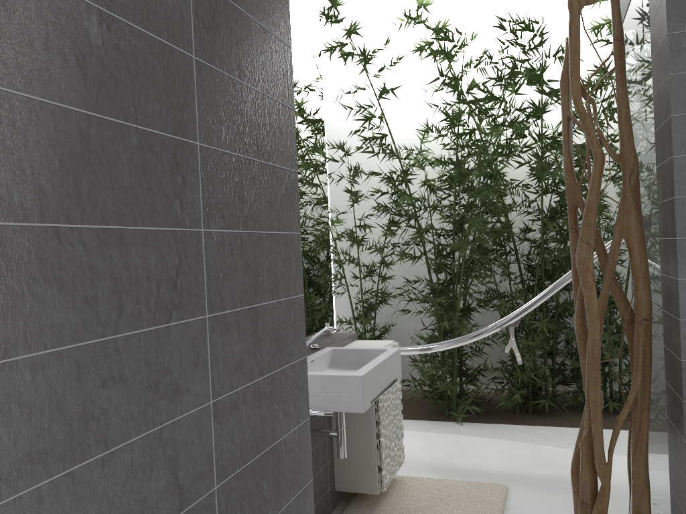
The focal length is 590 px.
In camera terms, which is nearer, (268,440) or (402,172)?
(268,440)

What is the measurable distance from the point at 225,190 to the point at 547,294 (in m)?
3.19

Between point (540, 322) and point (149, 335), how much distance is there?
480 cm

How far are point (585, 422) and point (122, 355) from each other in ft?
6.23

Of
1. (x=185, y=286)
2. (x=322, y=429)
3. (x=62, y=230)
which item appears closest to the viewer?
(x=62, y=230)

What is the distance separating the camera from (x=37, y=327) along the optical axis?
0.61 meters

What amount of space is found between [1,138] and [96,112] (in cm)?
14

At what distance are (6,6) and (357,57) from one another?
248 inches

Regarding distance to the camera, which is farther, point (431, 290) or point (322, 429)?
point (431, 290)

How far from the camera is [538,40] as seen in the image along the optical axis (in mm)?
5938

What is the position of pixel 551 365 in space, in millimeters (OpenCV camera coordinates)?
(1939, 1012, 5521)

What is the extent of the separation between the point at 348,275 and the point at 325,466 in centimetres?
377

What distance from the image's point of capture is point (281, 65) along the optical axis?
4.00ft

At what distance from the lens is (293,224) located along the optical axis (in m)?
1.24

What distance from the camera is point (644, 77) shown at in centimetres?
239

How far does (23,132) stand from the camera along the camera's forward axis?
1.99 feet

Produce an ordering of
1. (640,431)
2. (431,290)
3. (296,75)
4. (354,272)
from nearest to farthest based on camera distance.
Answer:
(640,431), (296,75), (431,290), (354,272)

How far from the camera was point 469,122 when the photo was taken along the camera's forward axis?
618cm

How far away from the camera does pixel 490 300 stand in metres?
5.33

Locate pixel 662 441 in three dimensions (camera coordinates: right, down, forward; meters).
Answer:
(1.27, 0.73, 2.35)

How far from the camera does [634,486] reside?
6.88 feet

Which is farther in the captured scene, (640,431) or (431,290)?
(431,290)

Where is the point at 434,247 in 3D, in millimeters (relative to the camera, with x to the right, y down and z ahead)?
(845, -90, 5490)
